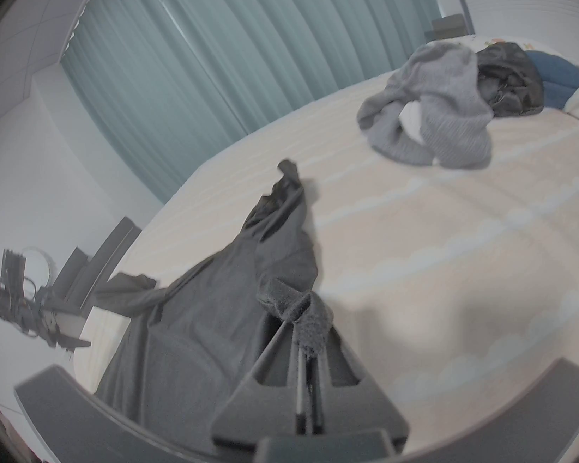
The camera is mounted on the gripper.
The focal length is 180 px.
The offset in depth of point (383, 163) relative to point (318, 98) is -90.6 centimeters.
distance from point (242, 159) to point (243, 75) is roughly 99.0 centimeters
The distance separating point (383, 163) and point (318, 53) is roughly 127.1 centimeters.
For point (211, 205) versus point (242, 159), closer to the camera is point (211, 205).
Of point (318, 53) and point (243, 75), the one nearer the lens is point (318, 53).
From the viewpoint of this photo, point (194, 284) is 22.7 centimeters away.
